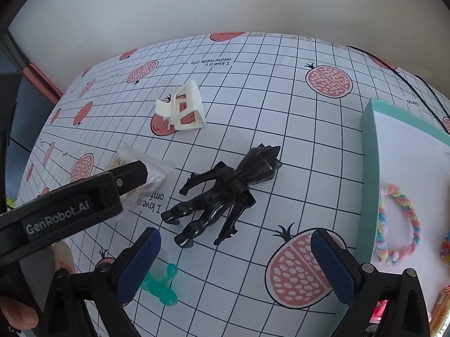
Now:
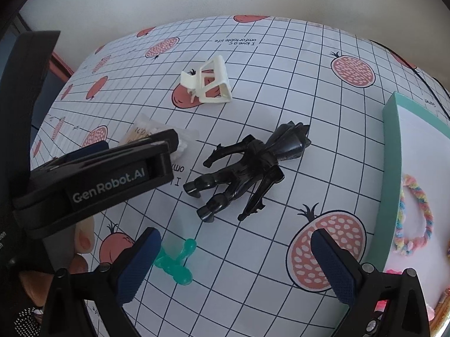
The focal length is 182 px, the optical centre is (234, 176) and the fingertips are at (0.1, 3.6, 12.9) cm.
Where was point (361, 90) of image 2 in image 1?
[337, 100]
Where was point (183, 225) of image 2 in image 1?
[166, 250]
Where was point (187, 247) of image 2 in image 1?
[169, 272]
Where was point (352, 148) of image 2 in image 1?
[329, 163]
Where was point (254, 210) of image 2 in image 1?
[228, 235]
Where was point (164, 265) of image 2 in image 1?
[150, 288]
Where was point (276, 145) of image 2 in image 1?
[245, 171]
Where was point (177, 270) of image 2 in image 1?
[163, 293]
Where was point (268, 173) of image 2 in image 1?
[239, 198]
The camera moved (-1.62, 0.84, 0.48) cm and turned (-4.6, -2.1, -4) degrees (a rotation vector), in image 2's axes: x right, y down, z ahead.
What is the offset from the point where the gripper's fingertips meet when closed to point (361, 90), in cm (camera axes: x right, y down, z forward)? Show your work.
Same point in image 1: (337, 100)
Lens distortion: too large to triangulate
Depth ≈ 15.3 cm
Right of the camera ≈ 14.6 cm
Down from the camera ≈ -9.9 cm
From the fingertips = (right, down, depth) - fingertips = (14.6, -9.9, 15.3) - (0.1, 3.6, 12.9) = (14.5, -13.5, 2.4) cm
If I closed now, would that point be between the fingertips? no
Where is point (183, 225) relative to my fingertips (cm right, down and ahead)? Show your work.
Same point in image 1: (166, 250)
Lens distortion: too large to triangulate
Depth ≈ 14.7 cm
Right of the camera ≈ -4.3 cm
Down from the camera ≈ 4.3 cm
From the fingertips = (right, down, depth) - fingertips = (-4.3, 4.3, 14.7) - (0.1, 3.6, 12.9) = (-4.4, 0.7, 1.8) cm
If I closed now, would that point be between the fingertips? no
